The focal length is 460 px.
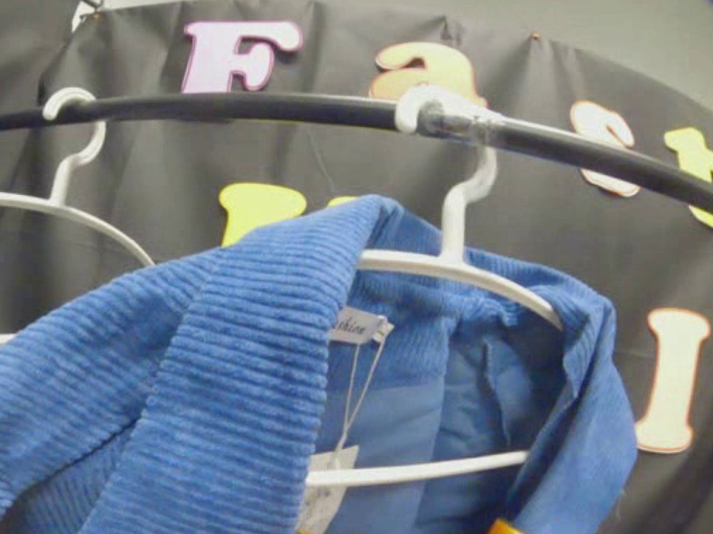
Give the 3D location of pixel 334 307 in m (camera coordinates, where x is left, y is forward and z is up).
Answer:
(0.006, 0.132, -0.013)

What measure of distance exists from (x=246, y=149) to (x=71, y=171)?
0.68 meters

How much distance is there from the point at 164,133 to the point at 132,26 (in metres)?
0.48

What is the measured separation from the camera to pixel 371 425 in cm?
22.1

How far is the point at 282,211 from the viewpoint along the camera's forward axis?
884 mm

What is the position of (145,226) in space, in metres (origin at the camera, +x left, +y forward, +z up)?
(0.434, 0.866, 0.104)

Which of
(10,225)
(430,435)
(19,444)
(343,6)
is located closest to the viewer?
(19,444)

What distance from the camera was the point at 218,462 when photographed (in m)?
0.11

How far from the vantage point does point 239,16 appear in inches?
40.22

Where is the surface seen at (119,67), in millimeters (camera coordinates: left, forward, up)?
(553, 972, 629)

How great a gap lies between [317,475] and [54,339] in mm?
146

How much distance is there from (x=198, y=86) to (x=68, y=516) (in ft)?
3.50

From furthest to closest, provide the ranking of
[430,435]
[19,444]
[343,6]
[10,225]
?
[343,6] → [10,225] → [430,435] → [19,444]

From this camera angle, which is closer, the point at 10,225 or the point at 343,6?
the point at 10,225

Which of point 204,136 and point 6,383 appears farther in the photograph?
point 204,136

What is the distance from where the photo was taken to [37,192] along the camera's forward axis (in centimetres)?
86.0

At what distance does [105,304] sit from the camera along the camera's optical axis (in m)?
0.13

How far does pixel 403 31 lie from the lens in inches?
40.28

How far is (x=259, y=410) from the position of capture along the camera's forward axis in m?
0.11

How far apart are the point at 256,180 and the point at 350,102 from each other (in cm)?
70.6

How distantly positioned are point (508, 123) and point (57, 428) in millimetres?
262

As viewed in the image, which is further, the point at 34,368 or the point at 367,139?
the point at 367,139

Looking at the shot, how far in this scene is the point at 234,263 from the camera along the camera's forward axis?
13.6 cm
